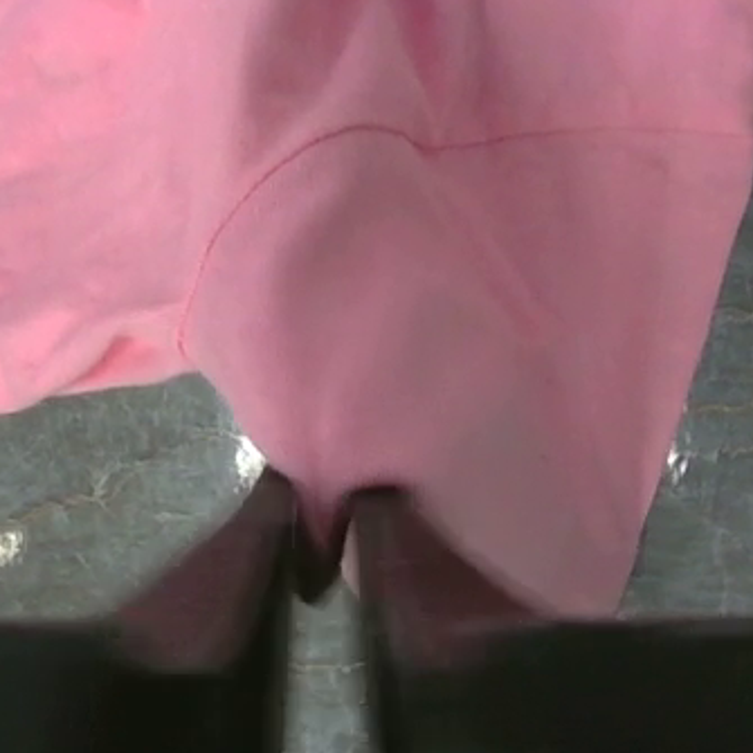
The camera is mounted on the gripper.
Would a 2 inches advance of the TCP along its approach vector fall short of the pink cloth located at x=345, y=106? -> yes
